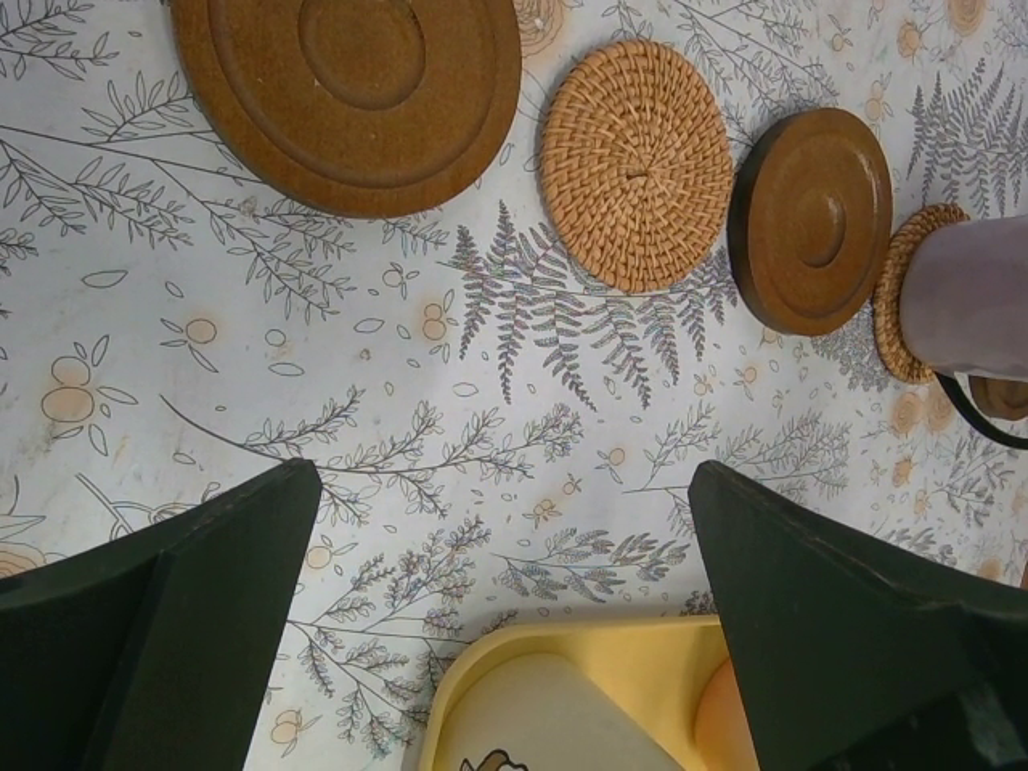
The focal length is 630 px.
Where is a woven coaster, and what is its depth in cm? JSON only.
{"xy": [905, 365], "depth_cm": 36.9}
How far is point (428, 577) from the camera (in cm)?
24.9
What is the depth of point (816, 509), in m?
0.362
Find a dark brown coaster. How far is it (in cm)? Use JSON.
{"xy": [811, 199], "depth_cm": 30.5}
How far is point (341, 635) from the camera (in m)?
0.236
